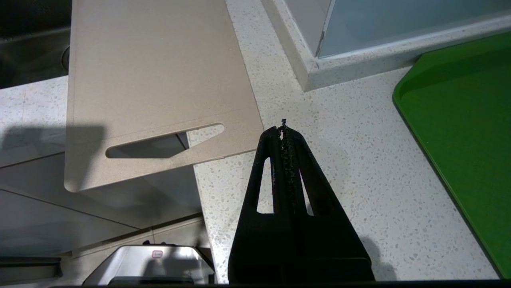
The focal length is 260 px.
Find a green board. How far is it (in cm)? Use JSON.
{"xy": [463, 108], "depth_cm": 34.1}
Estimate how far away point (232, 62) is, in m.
0.351
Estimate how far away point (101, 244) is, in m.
1.025
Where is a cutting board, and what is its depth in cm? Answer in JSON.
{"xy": [155, 76], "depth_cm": 33.9}
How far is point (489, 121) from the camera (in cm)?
33.2
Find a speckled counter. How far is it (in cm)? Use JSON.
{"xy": [359, 168], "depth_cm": 30.8}
